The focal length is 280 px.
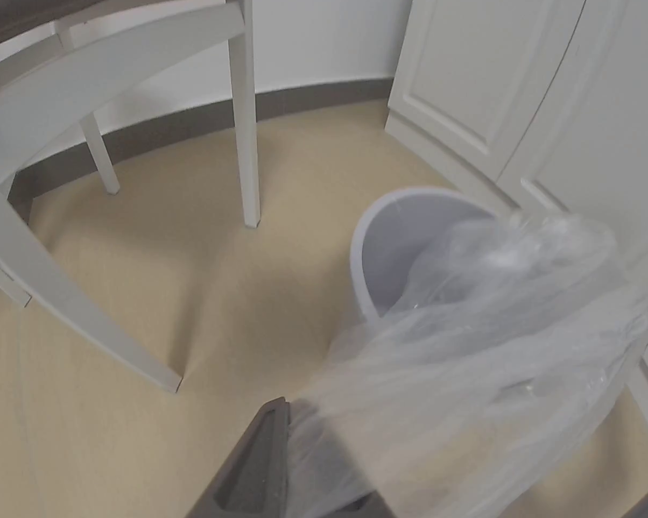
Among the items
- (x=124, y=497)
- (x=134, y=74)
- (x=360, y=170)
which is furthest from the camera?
(x=360, y=170)

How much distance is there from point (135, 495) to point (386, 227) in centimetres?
46.7

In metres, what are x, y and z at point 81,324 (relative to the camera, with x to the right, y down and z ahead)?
(-0.176, 0.048, 0.154)

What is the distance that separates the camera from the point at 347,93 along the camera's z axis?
0.917 metres

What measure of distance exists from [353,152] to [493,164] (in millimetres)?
368

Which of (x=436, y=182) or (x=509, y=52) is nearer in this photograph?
(x=509, y=52)

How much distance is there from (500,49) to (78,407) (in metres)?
1.021

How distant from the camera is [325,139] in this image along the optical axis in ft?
2.585

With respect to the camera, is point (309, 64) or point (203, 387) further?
point (309, 64)

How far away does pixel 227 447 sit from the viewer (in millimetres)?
310

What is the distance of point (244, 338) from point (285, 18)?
79.8 cm

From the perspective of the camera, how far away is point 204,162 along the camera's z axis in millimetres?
653

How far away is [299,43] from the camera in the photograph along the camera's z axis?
2.230 feet

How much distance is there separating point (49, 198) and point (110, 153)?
0.683 feet

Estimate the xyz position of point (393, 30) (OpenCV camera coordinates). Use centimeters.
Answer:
(26.4, -79.3, 79.9)

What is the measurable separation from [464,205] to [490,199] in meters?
0.454

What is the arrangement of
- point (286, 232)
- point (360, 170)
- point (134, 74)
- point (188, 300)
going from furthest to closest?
1. point (360, 170)
2. point (286, 232)
3. point (188, 300)
4. point (134, 74)

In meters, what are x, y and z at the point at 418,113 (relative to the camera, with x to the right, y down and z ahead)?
(0.273, -0.406, 0.717)

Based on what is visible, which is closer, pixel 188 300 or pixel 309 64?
pixel 188 300

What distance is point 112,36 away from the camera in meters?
0.105

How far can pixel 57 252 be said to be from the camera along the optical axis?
0.429 metres

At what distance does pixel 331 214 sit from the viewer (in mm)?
595

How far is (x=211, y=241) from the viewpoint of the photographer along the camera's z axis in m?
0.506
